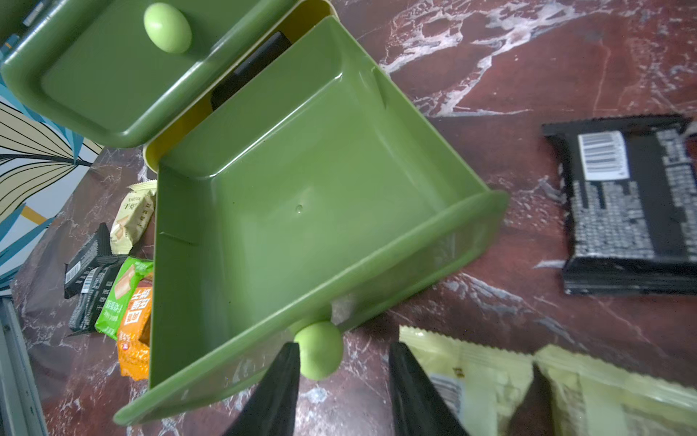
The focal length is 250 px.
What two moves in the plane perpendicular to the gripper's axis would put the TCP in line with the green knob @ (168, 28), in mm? 106 millimeters left, 116 millimeters up.
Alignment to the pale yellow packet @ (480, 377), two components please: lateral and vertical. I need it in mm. 57 millimeters right, 15 millimeters down.
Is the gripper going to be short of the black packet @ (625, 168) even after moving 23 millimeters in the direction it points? Yes.
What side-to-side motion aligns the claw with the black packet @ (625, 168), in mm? 128 millimeters right.
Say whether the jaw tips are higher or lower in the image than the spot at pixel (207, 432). Higher.
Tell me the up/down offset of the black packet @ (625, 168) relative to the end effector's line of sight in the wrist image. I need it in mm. 56 millimeters up.
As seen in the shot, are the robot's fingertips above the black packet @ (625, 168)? No.
